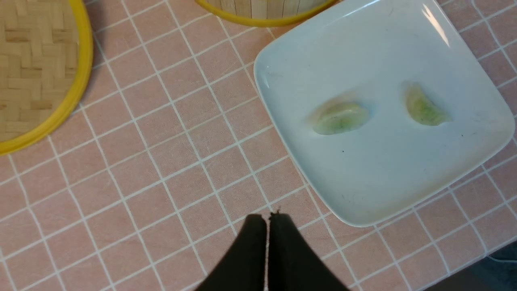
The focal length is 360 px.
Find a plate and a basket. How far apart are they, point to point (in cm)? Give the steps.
Plate: pixel (376, 45), depth ≈ 43.5 cm
Basket: pixel (263, 13), depth ≈ 40.9 cm
Difference across the image ≈ 13.7 cm
Depth difference = 43.5 − 40.9 = 2.6 cm
Distance = √(difference across the image² + depth difference²) = √(13.7² + 2.6²) = 13.9 cm
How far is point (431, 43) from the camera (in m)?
0.44
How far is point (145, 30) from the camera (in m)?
0.44
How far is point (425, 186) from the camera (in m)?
0.41
